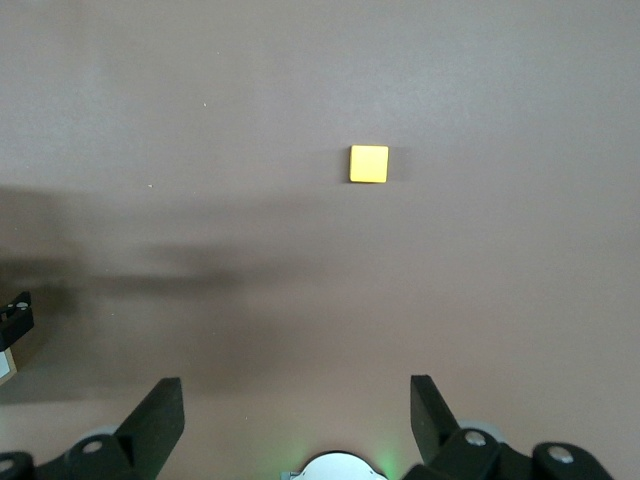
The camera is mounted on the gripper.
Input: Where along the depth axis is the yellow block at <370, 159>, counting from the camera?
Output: Roughly 54.5 centimetres.
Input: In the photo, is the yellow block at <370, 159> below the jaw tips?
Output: No.
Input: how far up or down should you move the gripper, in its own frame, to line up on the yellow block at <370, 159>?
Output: Up 13.0 centimetres.
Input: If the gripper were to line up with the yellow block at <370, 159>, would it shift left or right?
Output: Right.
